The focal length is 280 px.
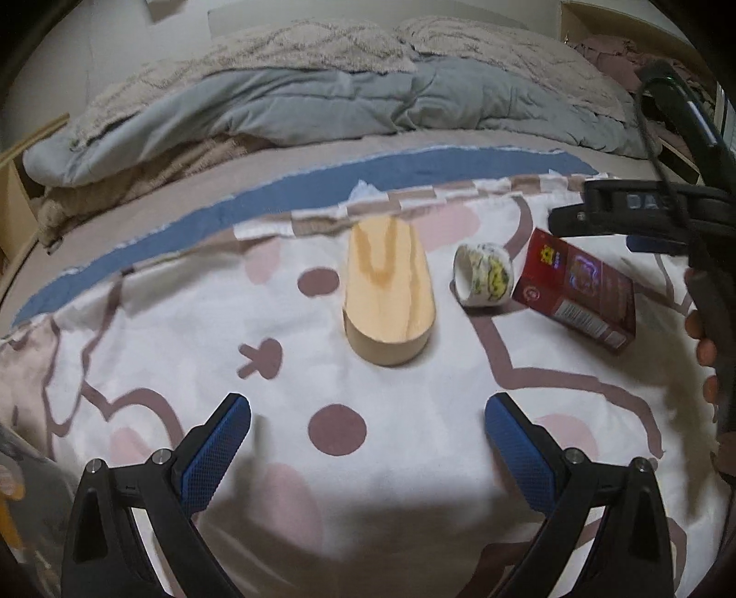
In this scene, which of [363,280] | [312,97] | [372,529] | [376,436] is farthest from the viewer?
[312,97]

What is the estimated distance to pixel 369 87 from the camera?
340 mm

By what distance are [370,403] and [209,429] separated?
0.228 ft

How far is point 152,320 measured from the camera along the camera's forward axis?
15.1cm

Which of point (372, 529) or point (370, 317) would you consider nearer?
point (372, 529)

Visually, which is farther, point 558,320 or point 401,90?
point 401,90

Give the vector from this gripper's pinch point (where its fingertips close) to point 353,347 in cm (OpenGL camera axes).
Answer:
(-0.5, 1.9, -0.5)

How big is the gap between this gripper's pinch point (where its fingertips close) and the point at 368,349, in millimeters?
20

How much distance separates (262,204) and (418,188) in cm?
13.4

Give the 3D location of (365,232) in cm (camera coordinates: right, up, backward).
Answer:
(0.1, 4.8, -15.9)

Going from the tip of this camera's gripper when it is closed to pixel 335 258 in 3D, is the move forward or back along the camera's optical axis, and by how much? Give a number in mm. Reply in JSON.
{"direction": "forward", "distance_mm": 39}

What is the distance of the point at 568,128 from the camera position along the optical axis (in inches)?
15.72

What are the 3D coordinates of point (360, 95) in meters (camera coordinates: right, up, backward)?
(-0.005, 0.343, -0.342)

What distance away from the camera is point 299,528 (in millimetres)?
88

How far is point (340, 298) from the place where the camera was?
0.154m

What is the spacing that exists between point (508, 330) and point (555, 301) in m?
0.034

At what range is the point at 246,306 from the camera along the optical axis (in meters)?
0.154

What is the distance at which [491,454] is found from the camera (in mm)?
103

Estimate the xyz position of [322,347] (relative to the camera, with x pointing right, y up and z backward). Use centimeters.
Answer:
(-2.1, -1.6, -13.9)

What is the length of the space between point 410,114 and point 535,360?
0.438 metres

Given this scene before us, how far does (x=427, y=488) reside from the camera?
0.319 feet

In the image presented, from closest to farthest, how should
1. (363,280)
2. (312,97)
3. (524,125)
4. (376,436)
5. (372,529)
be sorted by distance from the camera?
1. (372,529)
2. (376,436)
3. (363,280)
4. (312,97)
5. (524,125)

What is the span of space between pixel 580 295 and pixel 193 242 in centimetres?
27.9

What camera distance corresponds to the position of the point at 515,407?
0.092 meters

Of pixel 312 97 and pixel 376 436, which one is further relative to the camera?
pixel 312 97

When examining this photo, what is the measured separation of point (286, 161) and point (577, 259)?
0.350m

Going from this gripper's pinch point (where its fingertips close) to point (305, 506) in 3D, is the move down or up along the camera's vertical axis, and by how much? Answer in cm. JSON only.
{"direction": "down", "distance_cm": 4.3}
